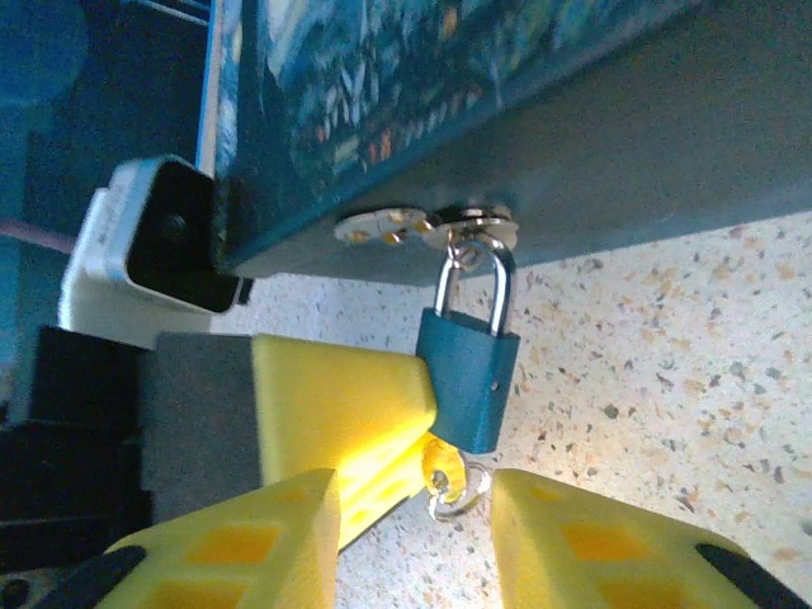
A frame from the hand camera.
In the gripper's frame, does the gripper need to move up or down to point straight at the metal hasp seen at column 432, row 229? up
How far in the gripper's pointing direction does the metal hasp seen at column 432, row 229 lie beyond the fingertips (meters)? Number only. 0.024
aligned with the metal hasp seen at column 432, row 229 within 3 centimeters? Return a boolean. false
